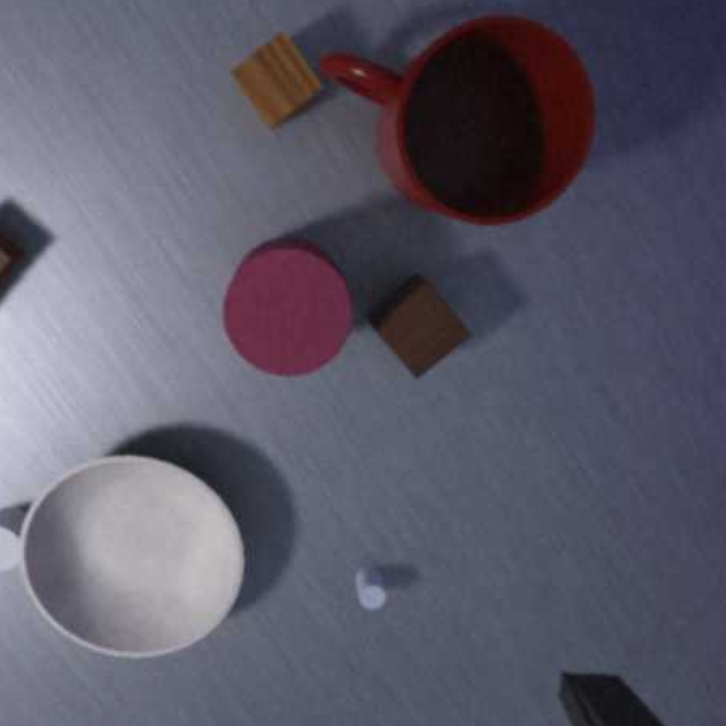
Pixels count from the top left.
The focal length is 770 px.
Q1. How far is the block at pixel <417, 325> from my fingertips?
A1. approx. 30.6 cm

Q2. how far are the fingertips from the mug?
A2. approx. 35.8 cm

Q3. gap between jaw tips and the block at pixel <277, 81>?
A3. approx. 32.0 cm

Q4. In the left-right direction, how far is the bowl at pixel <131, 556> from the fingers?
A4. 9.9 cm to the left

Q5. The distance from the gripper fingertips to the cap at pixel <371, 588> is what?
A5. approx. 36.0 cm

